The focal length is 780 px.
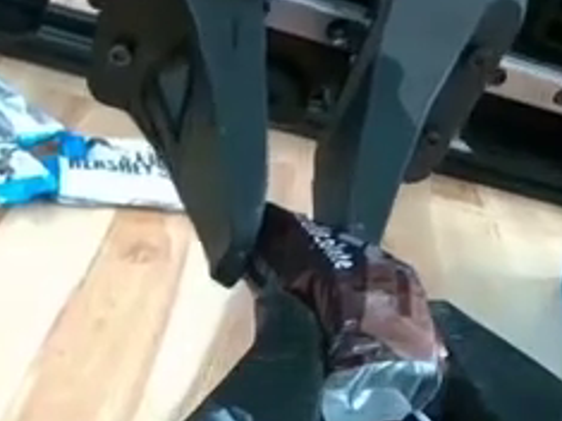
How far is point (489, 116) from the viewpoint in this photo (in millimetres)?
207

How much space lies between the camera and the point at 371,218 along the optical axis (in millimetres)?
129

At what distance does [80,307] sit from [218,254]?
21.3 cm

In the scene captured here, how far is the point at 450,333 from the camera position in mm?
93

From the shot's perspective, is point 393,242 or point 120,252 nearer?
point 120,252

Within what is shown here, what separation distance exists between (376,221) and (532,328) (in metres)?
0.291

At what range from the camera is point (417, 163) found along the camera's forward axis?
0.601 ft

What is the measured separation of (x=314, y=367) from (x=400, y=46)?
0.286ft

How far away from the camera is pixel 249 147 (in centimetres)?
12.8

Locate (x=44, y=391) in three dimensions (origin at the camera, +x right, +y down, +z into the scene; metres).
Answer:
(-0.083, 0.063, 0.277)

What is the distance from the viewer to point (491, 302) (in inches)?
15.91

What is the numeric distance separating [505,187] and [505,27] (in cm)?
38.6

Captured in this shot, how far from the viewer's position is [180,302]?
0.340 m

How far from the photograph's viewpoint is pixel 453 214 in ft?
1.587

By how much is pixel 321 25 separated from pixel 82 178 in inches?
9.63

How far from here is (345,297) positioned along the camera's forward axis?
0.308 ft

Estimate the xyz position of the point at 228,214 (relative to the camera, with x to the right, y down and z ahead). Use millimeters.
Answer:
(-8, 1, 122)

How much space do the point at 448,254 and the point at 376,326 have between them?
358mm

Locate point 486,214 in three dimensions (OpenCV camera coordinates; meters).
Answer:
(0.133, 0.002, 0.496)
